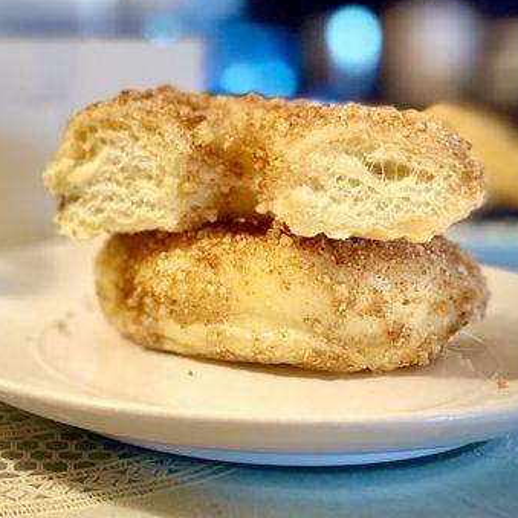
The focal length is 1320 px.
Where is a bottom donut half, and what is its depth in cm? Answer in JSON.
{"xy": [288, 297], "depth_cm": 29.4}
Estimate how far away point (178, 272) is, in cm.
30.8
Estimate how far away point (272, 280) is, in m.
0.30
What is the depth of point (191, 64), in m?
0.42
